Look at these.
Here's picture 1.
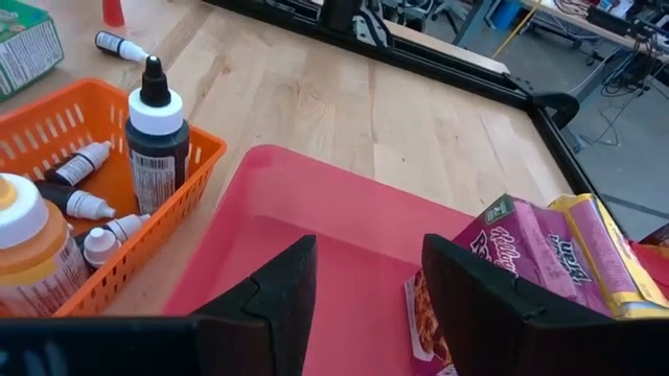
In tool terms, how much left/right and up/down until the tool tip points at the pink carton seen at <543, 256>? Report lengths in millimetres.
Right by 93 millimeters and down by 34 millimeters.
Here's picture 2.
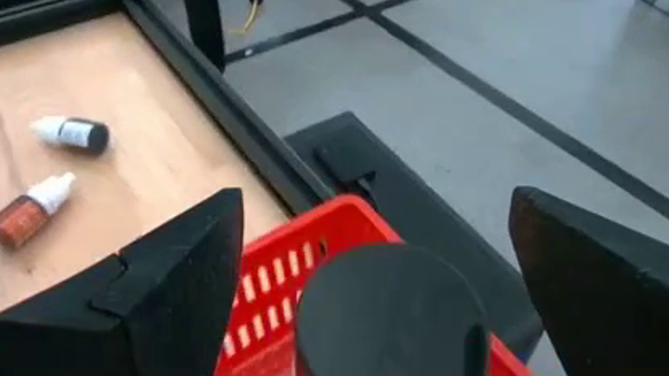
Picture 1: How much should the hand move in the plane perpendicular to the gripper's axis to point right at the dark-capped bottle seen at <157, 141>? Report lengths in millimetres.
Left by 113 millimeters and up by 14 millimeters.
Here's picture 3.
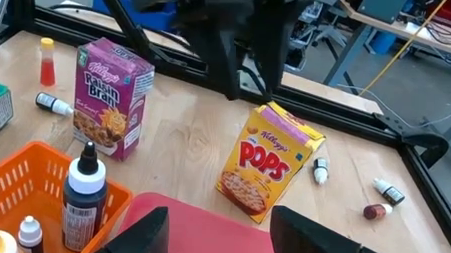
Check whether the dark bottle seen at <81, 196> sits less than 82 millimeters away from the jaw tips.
No.
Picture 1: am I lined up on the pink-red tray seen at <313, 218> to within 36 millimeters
No.
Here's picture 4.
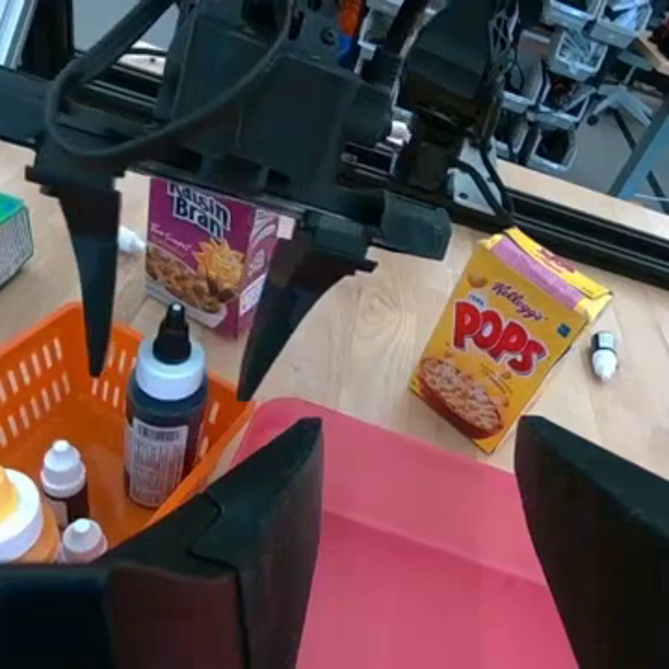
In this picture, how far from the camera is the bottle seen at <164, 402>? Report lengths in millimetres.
247 millimeters.
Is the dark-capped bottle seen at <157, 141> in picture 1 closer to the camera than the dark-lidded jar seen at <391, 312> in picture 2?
No.
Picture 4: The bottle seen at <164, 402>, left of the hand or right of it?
Left.
